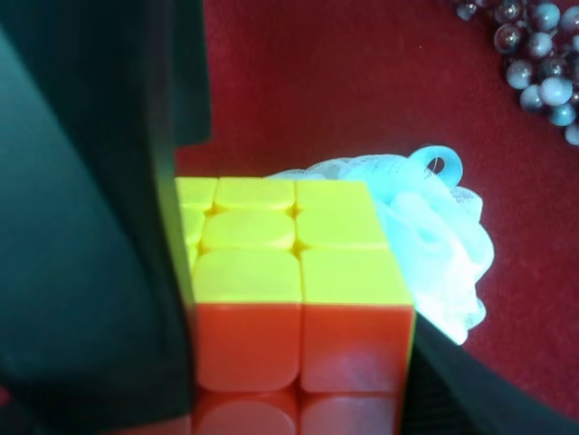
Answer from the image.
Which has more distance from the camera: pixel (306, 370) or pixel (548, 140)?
Pixel (548, 140).
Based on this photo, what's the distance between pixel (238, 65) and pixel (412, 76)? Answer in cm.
11.6 centimetres.
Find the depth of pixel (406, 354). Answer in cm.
9.8 centimetres.
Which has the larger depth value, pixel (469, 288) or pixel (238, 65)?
Pixel (238, 65).
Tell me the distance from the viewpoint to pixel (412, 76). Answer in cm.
37.4 centimetres.
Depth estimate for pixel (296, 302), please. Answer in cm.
9.3 centimetres.
